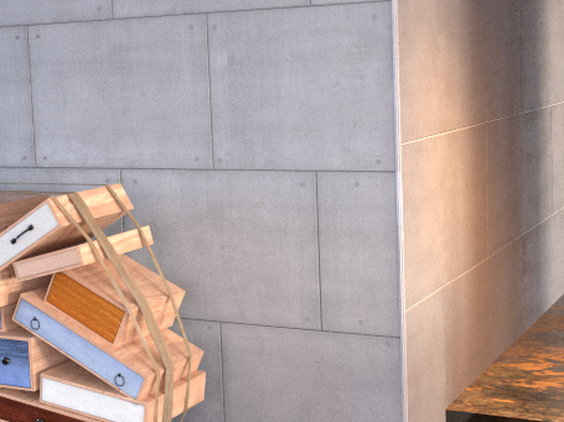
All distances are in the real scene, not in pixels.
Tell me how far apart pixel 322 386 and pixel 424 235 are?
0.79 m

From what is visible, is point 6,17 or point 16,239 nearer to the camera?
point 16,239

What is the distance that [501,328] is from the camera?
6.04 metres

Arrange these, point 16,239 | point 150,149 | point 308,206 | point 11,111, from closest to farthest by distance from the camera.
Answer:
point 16,239, point 308,206, point 150,149, point 11,111

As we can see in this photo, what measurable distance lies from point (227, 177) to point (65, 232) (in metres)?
0.80

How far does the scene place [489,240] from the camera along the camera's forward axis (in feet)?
18.9

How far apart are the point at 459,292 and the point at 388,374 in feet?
2.70

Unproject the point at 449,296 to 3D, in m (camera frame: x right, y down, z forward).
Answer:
(0.78, 0.40, 5.18)

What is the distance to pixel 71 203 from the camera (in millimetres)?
4452

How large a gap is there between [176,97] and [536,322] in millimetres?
2942

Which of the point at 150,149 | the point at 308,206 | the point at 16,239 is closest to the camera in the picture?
the point at 16,239

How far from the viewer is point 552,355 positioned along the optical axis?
6.00 meters

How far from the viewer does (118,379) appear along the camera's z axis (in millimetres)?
4378

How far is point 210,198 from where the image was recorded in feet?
16.2

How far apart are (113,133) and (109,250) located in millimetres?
843

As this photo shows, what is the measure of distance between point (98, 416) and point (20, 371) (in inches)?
16.3

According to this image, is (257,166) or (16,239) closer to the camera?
(16,239)

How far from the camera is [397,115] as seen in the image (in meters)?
4.48

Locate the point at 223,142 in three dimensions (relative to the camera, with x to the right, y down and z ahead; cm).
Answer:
(-26, -30, 485)

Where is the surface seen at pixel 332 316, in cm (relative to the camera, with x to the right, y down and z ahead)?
(22, 45, 474)

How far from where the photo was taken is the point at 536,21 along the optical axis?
6.60 meters

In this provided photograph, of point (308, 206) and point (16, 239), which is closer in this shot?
point (16, 239)

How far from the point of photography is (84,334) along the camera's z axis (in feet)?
14.5
